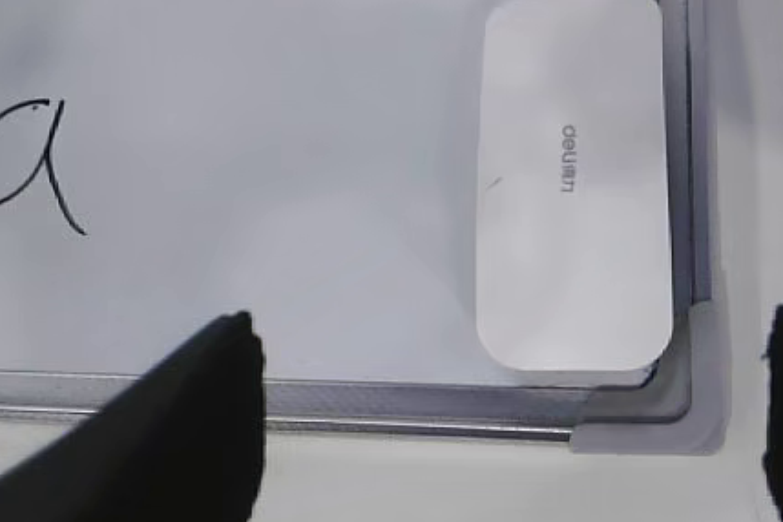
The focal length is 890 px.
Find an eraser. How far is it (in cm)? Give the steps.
Pixel: (577, 177)
Opposite edges: (477, 184), (667, 184)
Apparent size = 667 - 477 = 190 px
Actual size ≈ 6.7 cm
Depth = focal length × actual size / apparent size = 890 × 6.7 / 190 = 31.4 cm
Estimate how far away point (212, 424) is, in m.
0.101
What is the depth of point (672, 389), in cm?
28.3
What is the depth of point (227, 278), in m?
0.326
